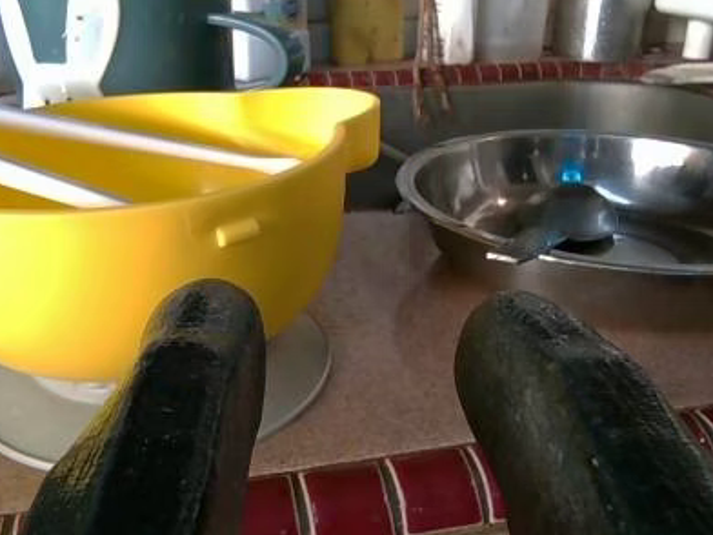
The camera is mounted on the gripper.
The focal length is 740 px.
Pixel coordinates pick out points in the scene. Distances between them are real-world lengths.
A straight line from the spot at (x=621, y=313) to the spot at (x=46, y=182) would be sixteen centimetres long.
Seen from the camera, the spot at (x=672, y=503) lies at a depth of six centimetres.
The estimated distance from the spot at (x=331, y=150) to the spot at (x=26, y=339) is eight centimetres.
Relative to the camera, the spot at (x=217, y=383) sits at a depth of seven centimetres.
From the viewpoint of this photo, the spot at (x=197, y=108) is twenty-three centimetres away.
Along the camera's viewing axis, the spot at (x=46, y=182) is seventeen centimetres out.
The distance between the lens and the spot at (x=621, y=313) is twenty-one centimetres.
